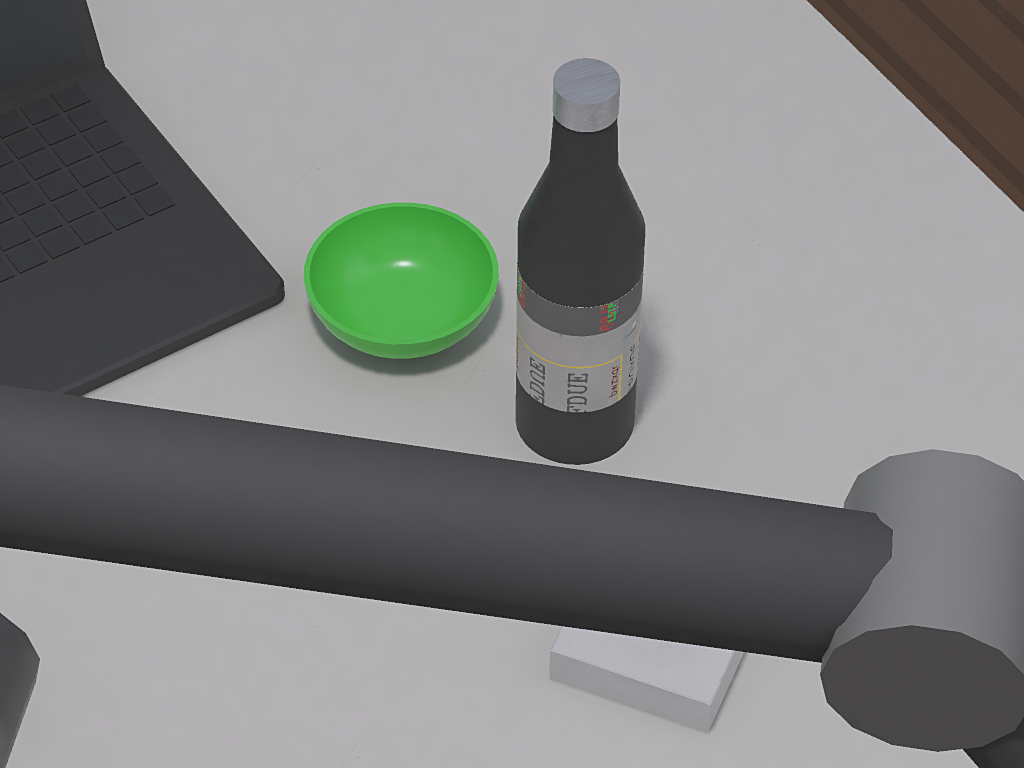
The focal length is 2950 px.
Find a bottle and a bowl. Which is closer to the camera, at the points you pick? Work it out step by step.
Bottle: at (579, 280), depth ≈ 136.5 cm
Bowl: at (401, 279), depth ≈ 154.2 cm
Comparison: 136.5 < 154.2
Closer to the camera: bottle
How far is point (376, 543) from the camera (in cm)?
100.8
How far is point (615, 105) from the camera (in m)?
1.31
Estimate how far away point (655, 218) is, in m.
1.58
